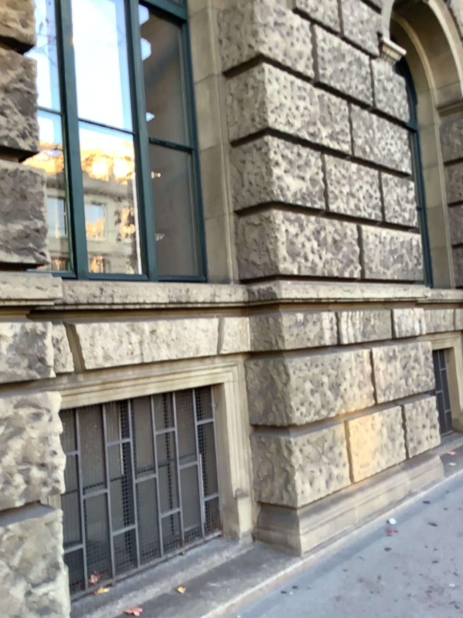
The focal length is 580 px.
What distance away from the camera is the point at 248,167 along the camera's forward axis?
403 centimetres

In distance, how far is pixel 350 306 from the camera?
14.9 ft

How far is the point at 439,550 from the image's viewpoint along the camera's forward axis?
380 cm

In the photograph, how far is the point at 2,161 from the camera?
2530 millimetres

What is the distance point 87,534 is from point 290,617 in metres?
1.18

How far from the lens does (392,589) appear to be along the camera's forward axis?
337 cm

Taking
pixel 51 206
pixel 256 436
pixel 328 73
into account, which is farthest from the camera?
pixel 328 73

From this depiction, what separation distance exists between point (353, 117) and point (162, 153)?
162 cm

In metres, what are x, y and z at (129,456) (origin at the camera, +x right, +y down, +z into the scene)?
(-0.60, 0.87, 3.50)

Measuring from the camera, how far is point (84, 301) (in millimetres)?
3002

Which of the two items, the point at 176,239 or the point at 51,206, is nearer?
the point at 51,206

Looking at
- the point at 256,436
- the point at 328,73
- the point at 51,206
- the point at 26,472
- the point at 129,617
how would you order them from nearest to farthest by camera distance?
the point at 26,472
the point at 51,206
the point at 129,617
the point at 256,436
the point at 328,73

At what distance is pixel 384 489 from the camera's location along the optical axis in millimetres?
4578

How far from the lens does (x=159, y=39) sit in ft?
14.8

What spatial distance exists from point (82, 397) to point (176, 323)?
825mm

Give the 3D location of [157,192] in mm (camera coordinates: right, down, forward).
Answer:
(-622, -971, 4862)

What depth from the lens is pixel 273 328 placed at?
410cm

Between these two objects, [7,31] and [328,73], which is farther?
[328,73]

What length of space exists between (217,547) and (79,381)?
1547 millimetres

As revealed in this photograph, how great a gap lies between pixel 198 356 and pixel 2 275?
5.13ft

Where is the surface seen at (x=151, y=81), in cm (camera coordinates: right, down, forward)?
(-65, -184, 469)

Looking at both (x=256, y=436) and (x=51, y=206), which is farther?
(x=256, y=436)

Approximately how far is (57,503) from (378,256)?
329 centimetres
